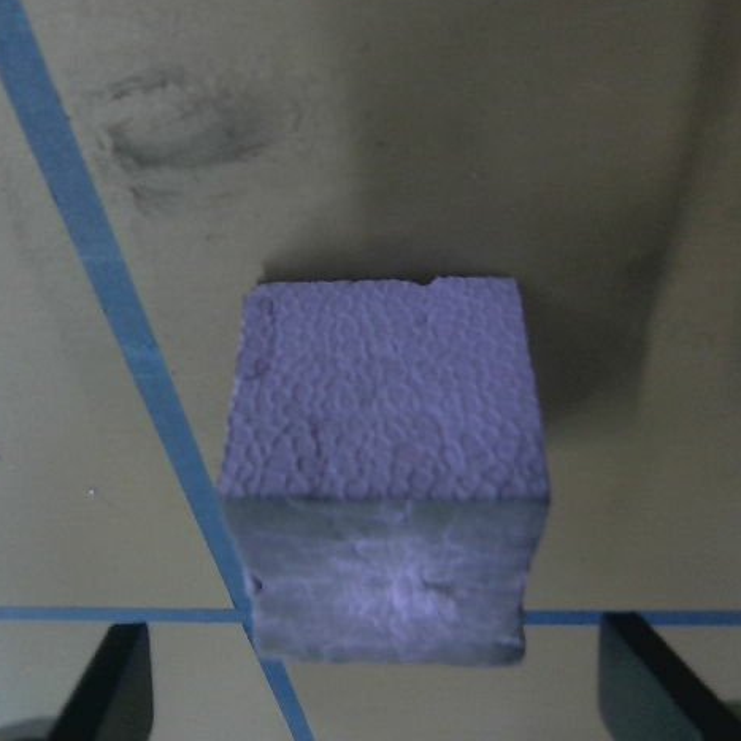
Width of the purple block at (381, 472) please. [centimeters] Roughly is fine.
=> 6
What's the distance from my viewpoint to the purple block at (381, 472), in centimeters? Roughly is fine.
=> 13
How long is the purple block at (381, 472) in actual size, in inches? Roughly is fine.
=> 3
